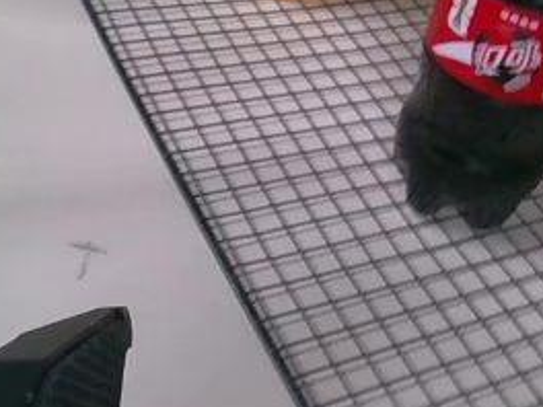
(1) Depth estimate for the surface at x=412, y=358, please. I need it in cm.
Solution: 27.3 centimeters
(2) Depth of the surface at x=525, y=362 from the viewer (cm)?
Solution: 27.9 centimeters
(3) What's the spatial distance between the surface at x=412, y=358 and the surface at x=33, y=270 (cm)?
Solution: 13.2 centimeters
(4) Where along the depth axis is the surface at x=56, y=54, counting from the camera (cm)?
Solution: 36.0 centimeters
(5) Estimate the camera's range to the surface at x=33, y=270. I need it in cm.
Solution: 27.4 centimeters
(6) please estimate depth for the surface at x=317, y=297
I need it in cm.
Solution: 28.5 centimeters
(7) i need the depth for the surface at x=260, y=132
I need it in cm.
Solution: 34.6 centimeters
